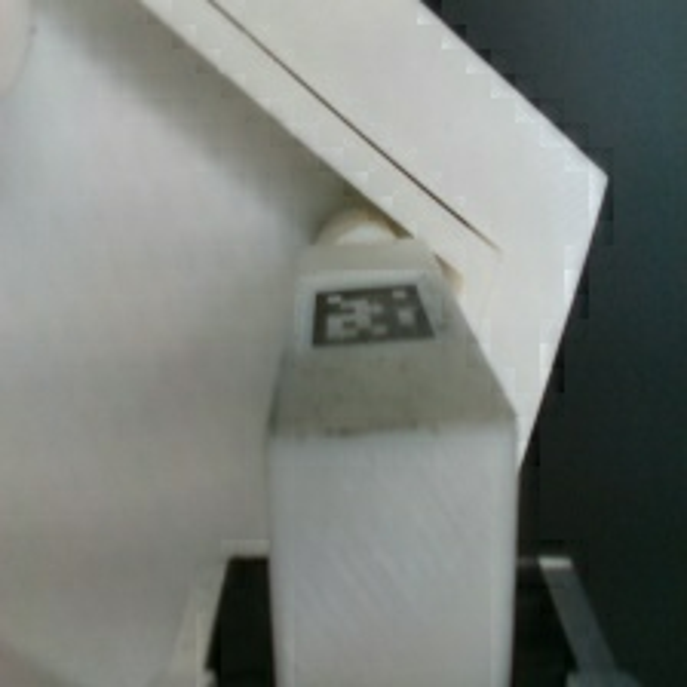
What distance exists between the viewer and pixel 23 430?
0.147 m

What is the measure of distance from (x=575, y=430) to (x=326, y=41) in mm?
107

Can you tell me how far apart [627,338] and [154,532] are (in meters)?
0.153

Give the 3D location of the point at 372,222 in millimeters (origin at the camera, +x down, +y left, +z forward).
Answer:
(-16, -6, 122)

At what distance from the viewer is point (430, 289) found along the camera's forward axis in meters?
0.085

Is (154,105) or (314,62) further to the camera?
(154,105)

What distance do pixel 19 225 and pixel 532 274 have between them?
140 mm

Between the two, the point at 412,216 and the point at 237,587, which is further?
the point at 412,216

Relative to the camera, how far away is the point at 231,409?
148mm

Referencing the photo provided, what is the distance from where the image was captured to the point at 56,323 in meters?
0.142

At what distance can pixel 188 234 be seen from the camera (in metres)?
0.140

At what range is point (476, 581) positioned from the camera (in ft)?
0.192

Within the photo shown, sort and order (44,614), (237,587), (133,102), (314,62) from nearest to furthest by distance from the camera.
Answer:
(237,587)
(314,62)
(133,102)
(44,614)

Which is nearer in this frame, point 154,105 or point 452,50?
point 452,50

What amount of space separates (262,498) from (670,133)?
0.456 ft

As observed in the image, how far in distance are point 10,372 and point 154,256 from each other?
0.048 meters

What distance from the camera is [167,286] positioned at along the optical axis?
14.2cm

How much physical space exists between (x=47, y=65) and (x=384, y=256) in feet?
0.317

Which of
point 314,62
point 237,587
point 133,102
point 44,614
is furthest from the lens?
point 44,614

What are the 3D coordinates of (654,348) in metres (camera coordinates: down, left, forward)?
(0.002, -0.097, 0.155)

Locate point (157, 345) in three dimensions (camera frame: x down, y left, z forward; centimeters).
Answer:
(0.1, 5.7, 14.5)

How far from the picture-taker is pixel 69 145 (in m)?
0.135

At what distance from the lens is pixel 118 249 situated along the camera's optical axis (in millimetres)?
140
